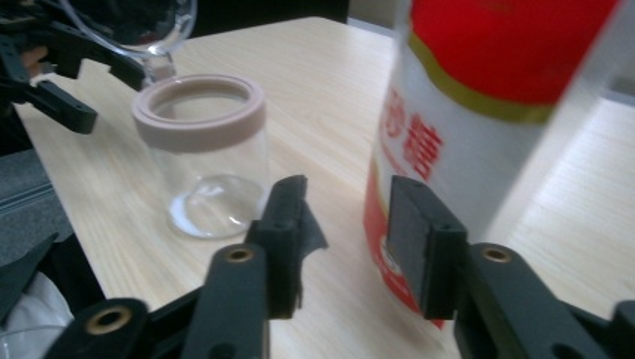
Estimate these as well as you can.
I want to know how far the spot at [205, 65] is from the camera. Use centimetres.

50.4cm

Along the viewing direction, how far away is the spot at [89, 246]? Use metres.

0.226m

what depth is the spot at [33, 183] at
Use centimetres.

123.4cm

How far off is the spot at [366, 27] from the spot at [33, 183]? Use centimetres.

190.9cm

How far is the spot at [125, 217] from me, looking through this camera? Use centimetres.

24.8cm

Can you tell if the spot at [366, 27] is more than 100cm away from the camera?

yes

